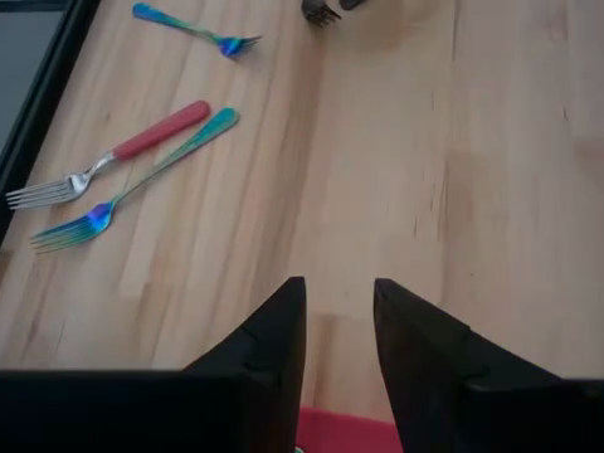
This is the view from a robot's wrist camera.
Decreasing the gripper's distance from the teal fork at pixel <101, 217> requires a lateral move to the left.
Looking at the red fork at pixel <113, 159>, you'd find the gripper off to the right in this shot.
